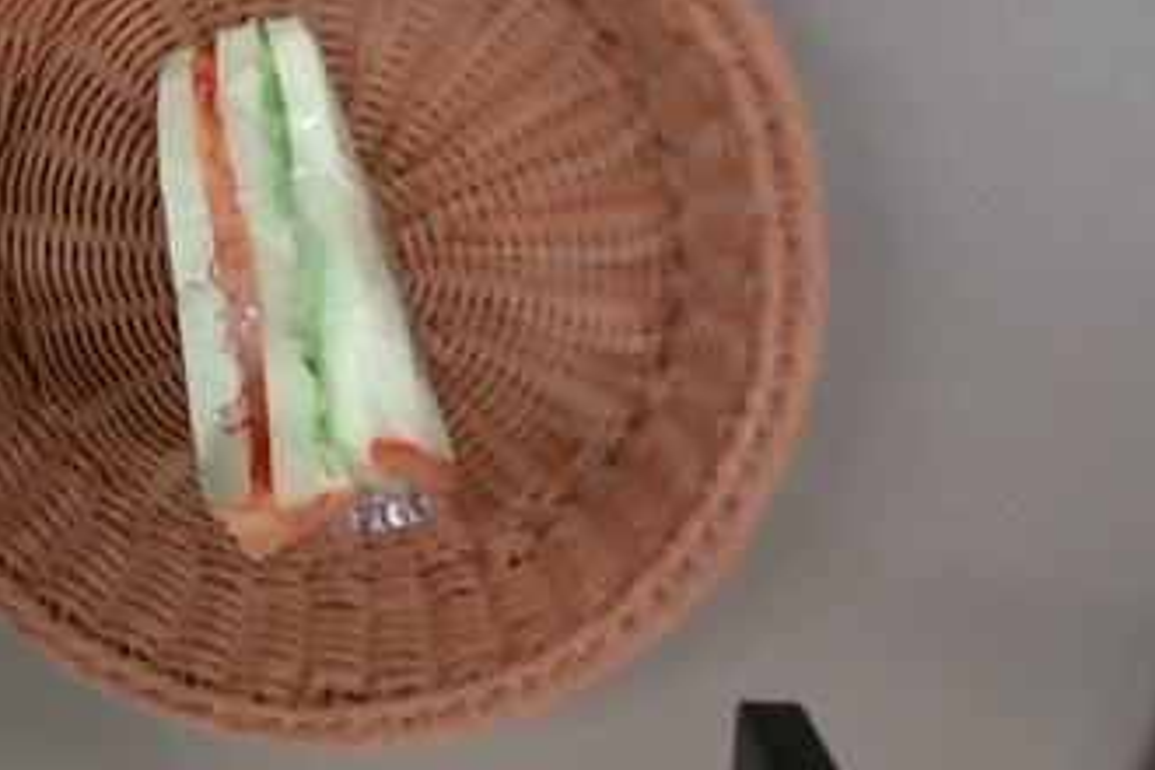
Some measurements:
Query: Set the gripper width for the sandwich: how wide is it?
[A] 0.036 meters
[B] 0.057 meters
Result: B
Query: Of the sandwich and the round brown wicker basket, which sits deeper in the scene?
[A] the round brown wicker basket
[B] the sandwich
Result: A
